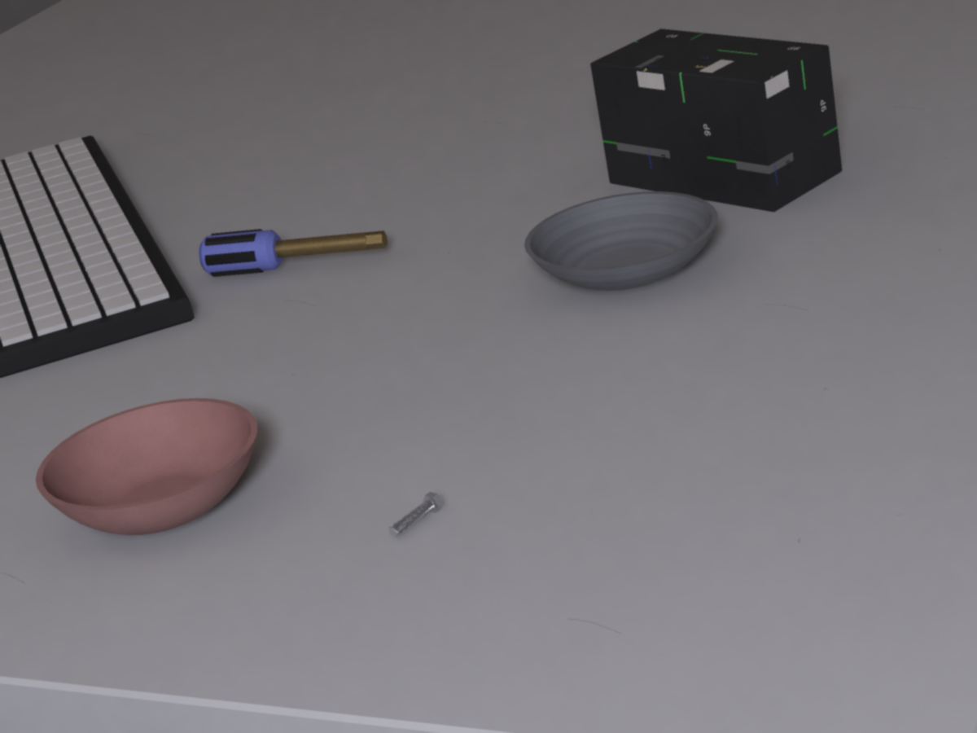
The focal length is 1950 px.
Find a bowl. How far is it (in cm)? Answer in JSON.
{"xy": [150, 465], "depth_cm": 89.8}
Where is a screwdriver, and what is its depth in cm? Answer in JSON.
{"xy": [273, 249], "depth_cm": 109.9}
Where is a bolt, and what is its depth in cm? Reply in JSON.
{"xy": [418, 513], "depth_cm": 81.6}
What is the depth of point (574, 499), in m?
0.813
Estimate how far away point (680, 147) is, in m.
1.084
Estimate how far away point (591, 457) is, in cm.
84.4
